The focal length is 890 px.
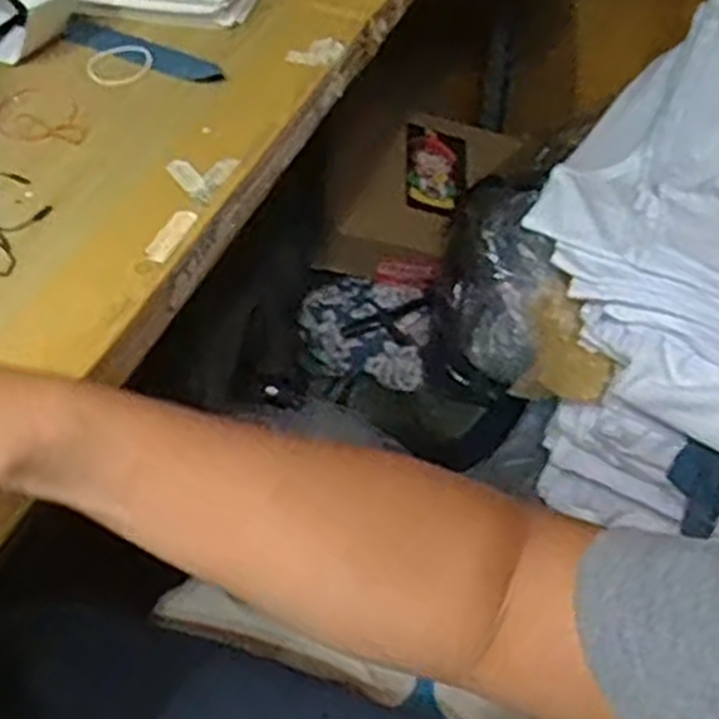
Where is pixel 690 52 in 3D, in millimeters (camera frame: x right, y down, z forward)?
(323, -303, 903)

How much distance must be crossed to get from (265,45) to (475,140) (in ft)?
1.93

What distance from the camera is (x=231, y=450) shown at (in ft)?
0.96

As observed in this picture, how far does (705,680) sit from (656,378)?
500 mm

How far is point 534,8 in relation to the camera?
104.9 centimetres

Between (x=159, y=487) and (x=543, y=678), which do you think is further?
(x=543, y=678)

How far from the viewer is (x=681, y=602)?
0.28m

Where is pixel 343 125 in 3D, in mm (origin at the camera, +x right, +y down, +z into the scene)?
(-19, -270, 1018)

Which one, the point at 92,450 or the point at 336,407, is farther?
the point at 336,407

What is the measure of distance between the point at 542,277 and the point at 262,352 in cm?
34.5

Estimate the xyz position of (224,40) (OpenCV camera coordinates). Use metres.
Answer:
(-0.085, -0.200, 0.545)

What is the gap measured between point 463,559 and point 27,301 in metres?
0.22

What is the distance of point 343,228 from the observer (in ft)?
3.24

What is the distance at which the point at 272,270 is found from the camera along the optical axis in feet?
3.28

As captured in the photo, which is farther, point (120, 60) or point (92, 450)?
point (120, 60)

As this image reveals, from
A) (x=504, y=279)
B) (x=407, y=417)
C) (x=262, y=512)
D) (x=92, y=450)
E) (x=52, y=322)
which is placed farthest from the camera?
(x=407, y=417)

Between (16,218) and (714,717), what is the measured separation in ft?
1.18

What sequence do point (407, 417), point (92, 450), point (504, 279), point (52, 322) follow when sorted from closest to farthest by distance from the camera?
1. point (92, 450)
2. point (52, 322)
3. point (504, 279)
4. point (407, 417)

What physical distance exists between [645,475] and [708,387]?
10.1cm

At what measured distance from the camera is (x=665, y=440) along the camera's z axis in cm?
77.8

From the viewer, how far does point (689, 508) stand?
79.8 cm

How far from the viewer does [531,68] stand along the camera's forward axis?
1.16m

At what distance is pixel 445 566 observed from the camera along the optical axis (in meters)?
0.32
